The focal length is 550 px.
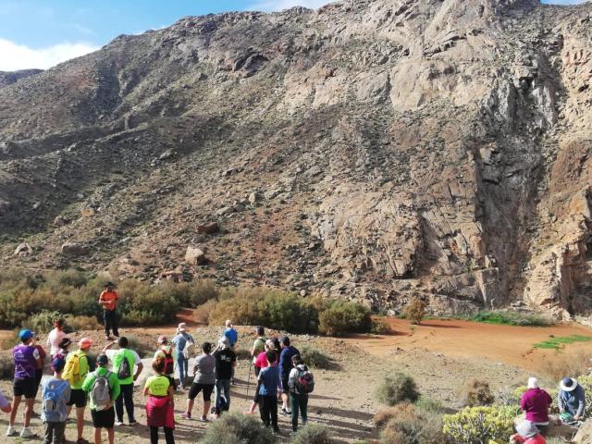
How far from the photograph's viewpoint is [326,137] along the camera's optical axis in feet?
121

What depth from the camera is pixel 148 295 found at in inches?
850

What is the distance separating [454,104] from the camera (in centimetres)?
3593

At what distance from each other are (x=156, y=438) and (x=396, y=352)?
11.3 metres

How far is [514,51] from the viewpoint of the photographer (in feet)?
124

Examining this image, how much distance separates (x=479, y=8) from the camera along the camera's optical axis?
43.8 m

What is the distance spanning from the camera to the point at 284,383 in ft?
33.7

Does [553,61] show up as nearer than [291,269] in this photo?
No

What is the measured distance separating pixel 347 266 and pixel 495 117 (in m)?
14.8

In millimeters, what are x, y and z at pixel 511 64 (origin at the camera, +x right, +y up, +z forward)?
(13959, 10219, 36547)

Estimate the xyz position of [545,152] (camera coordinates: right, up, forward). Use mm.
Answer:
(14014, 3934, 31872)

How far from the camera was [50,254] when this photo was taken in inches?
1132

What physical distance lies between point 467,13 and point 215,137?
71.7 feet

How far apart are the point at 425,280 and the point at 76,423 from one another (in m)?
19.2

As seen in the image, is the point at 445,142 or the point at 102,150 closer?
the point at 445,142

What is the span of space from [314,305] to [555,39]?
2911 centimetres

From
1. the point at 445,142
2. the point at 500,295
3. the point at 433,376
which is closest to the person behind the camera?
the point at 433,376

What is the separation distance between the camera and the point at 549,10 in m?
43.9

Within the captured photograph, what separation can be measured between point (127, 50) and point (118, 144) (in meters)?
35.6

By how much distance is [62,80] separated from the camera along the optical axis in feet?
202

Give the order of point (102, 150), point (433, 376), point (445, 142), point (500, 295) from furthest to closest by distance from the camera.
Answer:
point (102, 150) → point (445, 142) → point (500, 295) → point (433, 376)

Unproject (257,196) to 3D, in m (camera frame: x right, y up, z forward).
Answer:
(-2.25, 1.48, 32.15)

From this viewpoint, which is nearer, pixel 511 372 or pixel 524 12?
pixel 511 372
